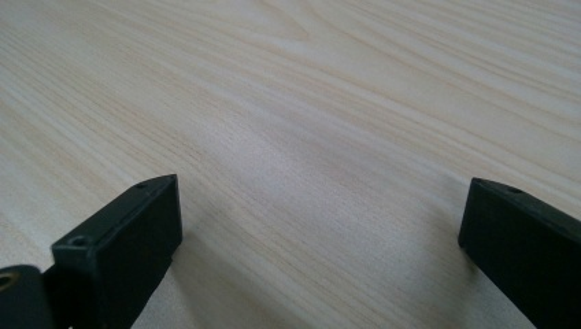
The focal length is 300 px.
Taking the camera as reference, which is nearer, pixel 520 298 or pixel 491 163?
pixel 520 298

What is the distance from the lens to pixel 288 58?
0.136 m

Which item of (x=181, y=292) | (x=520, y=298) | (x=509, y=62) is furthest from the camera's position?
(x=509, y=62)

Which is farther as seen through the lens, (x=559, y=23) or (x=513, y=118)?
(x=559, y=23)

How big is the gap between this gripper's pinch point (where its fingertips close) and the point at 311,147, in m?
0.014

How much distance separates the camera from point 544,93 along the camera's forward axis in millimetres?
128

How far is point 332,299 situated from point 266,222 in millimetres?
32

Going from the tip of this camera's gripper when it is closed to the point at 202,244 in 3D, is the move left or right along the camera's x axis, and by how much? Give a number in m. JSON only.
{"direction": "left", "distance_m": 0.038}

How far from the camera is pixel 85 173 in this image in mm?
110

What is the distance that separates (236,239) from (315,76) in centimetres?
7.8

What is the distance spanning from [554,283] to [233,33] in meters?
0.145

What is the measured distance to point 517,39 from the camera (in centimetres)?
14.4

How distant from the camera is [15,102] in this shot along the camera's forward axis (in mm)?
124

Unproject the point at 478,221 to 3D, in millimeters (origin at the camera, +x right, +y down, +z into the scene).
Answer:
(51, 15, 80)

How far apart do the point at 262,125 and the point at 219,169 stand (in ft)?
0.081

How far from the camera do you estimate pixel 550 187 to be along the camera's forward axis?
0.359ft

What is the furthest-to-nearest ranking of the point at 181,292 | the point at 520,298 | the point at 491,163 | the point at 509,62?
the point at 509,62
the point at 491,163
the point at 181,292
the point at 520,298

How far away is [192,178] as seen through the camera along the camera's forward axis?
0.358 ft

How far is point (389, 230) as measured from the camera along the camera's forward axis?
0.102 metres

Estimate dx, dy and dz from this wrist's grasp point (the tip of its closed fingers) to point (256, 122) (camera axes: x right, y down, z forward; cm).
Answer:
(-2.2, -2.3, 0.8)

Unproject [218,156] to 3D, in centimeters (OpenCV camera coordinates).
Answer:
(-2.7, -0.3, 11.3)

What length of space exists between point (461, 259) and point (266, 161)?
0.075 metres

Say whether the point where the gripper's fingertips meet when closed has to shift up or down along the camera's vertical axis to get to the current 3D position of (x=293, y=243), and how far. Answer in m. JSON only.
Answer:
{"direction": "down", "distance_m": 0.020}

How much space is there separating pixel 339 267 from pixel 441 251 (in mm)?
35

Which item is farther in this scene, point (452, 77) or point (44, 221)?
point (452, 77)

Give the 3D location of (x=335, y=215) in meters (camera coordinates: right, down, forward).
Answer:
(0.016, 0.018, 0.104)

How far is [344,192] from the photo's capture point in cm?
10.8
